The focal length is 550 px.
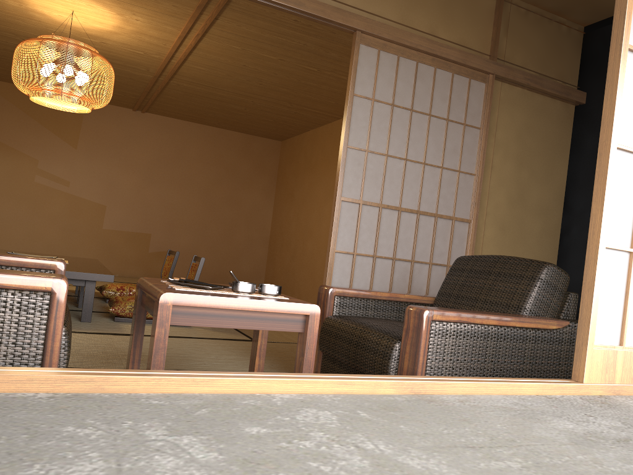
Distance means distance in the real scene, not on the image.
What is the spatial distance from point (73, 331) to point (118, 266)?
4936mm

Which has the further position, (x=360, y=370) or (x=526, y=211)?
(x=526, y=211)

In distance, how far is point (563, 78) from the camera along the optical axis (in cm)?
380

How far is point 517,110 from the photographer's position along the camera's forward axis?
364cm

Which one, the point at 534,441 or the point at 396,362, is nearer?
the point at 534,441

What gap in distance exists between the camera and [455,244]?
4430 millimetres

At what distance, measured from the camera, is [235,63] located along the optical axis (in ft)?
18.2

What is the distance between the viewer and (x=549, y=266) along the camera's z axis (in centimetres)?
232

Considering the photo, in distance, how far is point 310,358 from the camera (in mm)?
1859

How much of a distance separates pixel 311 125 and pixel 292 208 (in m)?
1.34

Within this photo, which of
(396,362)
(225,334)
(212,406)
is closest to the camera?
(212,406)

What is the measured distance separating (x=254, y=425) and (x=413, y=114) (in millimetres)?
3809

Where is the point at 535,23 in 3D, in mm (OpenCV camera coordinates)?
(1466, -1506, 3676)

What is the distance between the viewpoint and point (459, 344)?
197 centimetres

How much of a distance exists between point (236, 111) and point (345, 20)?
476cm

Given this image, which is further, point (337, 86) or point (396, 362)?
point (337, 86)

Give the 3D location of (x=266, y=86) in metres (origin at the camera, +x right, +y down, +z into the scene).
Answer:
(-0.57, -1.83, 6.23)

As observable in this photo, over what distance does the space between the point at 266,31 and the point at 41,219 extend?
4.84 m

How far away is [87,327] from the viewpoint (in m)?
3.68

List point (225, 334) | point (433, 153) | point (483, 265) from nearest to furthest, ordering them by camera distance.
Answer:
point (483, 265), point (225, 334), point (433, 153)

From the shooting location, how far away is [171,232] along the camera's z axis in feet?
27.9

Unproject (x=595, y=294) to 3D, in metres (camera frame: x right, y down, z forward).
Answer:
(0.78, 0.13, 1.53)

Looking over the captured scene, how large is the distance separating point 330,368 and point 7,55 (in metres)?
5.86
